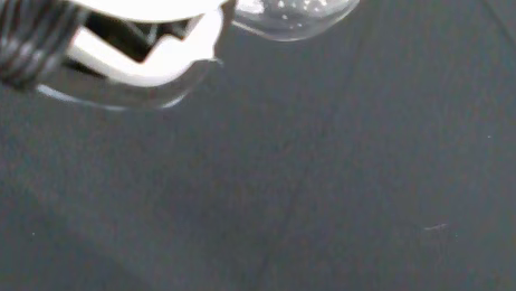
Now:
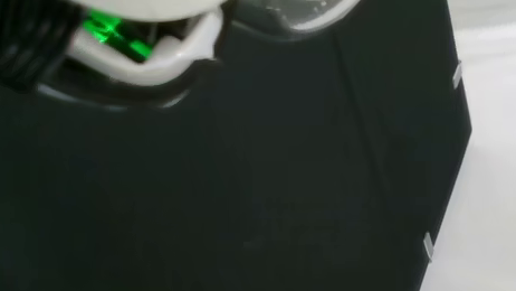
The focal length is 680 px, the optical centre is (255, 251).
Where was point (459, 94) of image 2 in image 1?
out of view
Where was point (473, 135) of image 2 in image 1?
out of view
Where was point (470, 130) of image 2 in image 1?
out of view
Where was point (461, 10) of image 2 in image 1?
out of view
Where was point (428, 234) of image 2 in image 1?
out of view
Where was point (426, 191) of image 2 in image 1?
out of view
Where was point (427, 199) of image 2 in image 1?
out of view
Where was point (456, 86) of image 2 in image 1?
out of view
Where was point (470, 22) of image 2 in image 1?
out of view
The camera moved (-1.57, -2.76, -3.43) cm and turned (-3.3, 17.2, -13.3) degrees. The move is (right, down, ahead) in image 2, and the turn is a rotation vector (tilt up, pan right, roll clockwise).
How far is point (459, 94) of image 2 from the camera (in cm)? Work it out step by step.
In image 1: out of view, so can't triangulate
Depth by eye ≈ 103.0 cm
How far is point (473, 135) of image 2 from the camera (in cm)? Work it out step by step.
In image 1: out of view, so can't triangulate
Depth by eye ≈ 106.3 cm
